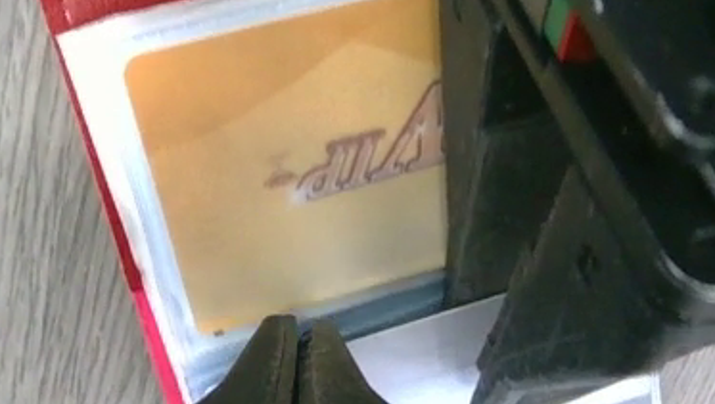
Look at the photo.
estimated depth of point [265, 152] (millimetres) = 135
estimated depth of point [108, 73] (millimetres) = 122
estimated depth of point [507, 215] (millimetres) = 137
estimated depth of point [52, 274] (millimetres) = 141
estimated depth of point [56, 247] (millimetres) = 140
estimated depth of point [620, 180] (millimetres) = 83
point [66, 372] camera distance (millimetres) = 149
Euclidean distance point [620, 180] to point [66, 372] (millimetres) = 109
